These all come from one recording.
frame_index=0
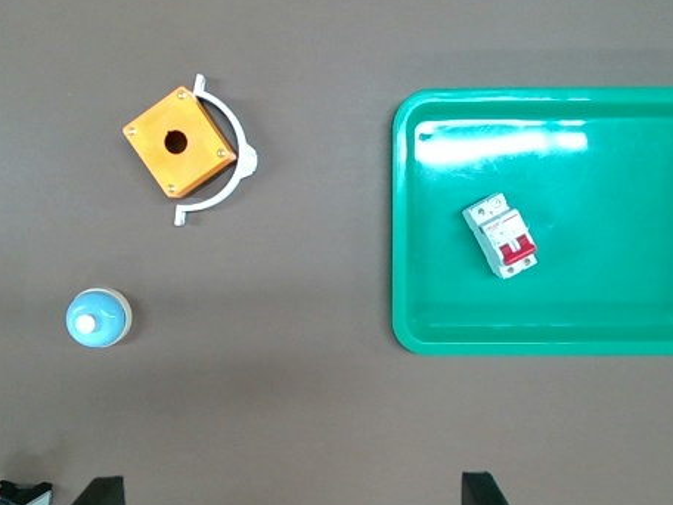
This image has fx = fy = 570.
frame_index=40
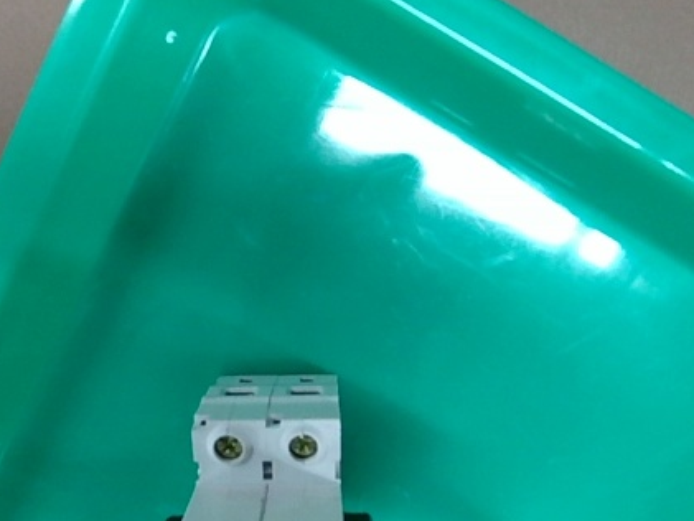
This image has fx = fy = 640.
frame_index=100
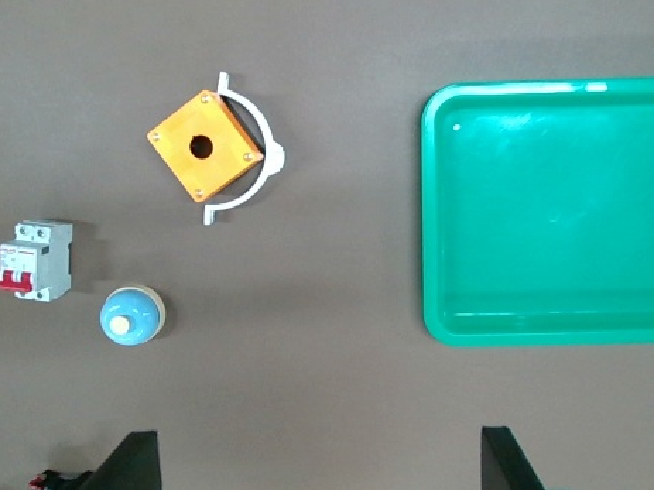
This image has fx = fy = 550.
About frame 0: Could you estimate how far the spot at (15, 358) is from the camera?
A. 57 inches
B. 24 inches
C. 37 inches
B
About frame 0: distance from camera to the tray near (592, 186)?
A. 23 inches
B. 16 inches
A
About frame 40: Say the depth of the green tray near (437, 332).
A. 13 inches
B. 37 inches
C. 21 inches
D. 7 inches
D
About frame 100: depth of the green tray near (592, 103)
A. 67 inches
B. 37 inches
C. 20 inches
C
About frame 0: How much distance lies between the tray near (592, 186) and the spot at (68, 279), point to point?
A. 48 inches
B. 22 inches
B
